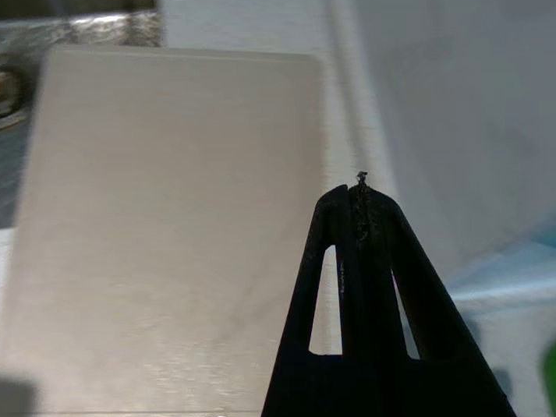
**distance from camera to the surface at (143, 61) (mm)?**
478 mm

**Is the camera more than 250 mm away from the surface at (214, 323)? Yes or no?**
yes

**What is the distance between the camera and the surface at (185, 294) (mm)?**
407 mm

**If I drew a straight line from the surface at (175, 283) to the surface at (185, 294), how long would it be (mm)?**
13 mm

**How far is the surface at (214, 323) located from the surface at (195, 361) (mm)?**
32 mm

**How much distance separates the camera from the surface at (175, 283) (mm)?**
410 mm

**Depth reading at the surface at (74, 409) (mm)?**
377 mm

